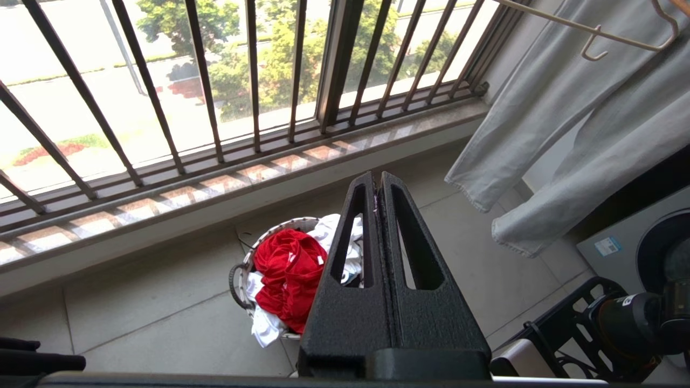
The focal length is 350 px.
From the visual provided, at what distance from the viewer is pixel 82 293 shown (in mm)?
1230

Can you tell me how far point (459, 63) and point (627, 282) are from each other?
116.4cm

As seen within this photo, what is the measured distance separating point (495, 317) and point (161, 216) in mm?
1366

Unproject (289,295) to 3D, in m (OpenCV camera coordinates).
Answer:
(-0.148, 0.259, 0.936)

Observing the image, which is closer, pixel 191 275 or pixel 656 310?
pixel 656 310

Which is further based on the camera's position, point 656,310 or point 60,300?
point 60,300

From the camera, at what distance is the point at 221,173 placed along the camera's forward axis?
1.236 metres

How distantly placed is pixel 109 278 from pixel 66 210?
0.338 metres

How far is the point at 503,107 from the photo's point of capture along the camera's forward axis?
944mm

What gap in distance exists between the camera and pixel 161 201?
3.832 feet

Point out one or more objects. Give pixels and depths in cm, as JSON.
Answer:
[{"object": "red garment", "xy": [287, 269], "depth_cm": 96.1}, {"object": "washing machine", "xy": [647, 242], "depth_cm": 133.2}, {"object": "laundry basket", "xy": [232, 281], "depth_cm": 94.0}]

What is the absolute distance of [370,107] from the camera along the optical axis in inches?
56.46

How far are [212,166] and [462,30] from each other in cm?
101.5

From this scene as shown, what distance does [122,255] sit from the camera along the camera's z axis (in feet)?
4.201

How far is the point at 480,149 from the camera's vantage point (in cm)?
105.0

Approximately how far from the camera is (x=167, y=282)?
130.1 cm

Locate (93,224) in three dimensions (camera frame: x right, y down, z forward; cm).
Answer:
(-78.7, 8.0, 109.0)

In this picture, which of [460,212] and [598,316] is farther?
[460,212]
